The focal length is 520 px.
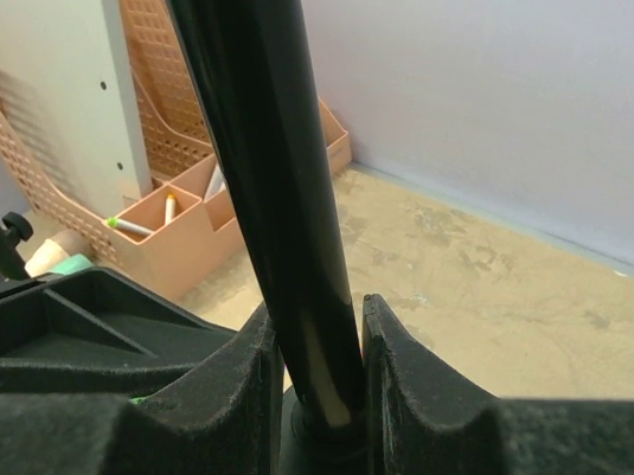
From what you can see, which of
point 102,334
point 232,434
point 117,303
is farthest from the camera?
point 117,303

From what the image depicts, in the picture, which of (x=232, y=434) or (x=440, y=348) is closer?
(x=232, y=434)

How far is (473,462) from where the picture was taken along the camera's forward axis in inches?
1.68

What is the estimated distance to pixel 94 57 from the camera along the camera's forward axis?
517 mm

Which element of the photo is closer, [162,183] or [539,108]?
[539,108]

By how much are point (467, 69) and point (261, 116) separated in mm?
513

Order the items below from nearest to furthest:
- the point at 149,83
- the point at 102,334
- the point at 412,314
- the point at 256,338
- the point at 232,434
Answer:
the point at 232,434
the point at 256,338
the point at 102,334
the point at 412,314
the point at 149,83

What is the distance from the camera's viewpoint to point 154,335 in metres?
0.17

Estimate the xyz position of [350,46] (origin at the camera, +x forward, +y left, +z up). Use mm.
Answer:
(632, -41, 232)

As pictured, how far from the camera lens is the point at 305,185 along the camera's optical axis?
8.8 cm

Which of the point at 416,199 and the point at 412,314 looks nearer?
the point at 412,314

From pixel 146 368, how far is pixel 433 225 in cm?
48.2

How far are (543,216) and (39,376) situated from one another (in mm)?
542

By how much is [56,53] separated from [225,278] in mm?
294

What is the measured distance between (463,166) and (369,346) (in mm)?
531

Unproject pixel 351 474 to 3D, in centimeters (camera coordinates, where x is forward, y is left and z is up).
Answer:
(12.8, -0.9, -6.0)

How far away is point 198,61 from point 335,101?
64.6 centimetres

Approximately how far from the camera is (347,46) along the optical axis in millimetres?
636

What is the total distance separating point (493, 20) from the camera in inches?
19.33

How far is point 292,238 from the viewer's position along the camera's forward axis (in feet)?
0.30

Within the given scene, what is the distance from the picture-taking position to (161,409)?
0.07m

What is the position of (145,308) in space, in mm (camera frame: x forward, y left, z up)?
(180, 60, -25)

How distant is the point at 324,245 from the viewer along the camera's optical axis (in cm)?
9.6
